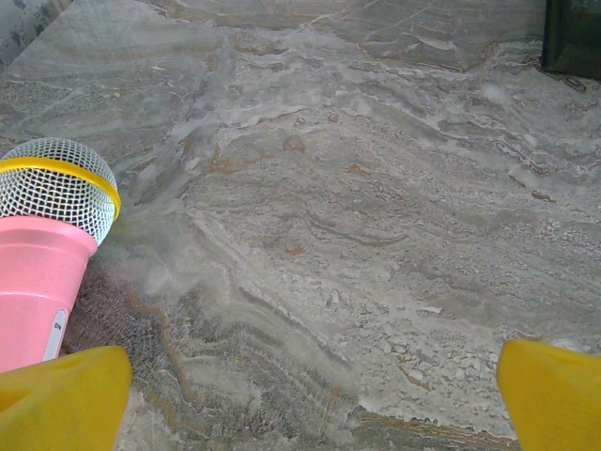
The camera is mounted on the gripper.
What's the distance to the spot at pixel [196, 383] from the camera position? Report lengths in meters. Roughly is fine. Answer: 0.14 m
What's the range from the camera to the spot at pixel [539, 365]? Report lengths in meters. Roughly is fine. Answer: 0.08 m
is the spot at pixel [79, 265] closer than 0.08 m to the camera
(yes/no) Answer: No
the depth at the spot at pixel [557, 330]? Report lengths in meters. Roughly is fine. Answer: 0.15 m
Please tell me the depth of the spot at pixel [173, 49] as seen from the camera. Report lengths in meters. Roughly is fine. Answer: 0.29 m
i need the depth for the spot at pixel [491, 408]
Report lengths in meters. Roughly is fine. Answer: 0.14 m
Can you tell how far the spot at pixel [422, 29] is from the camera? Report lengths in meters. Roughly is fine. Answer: 0.30 m
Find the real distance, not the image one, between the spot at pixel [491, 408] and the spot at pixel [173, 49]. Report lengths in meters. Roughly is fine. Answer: 0.32 m
